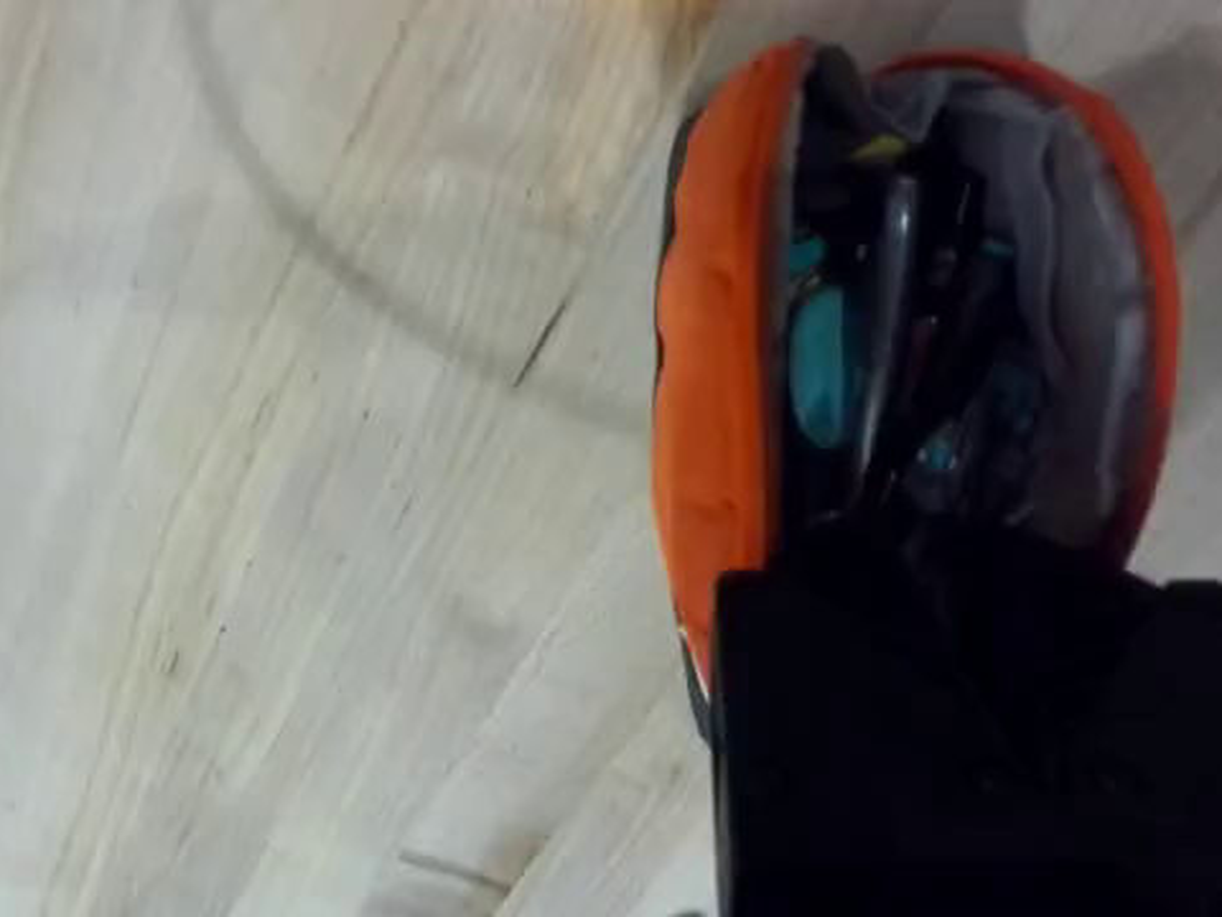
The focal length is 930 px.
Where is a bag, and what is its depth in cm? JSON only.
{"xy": [920, 271], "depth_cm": 22.0}
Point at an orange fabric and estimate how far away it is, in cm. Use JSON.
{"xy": [711, 434], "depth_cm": 18.1}
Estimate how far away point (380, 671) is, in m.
0.315
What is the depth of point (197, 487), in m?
0.282
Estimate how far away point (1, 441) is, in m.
0.275
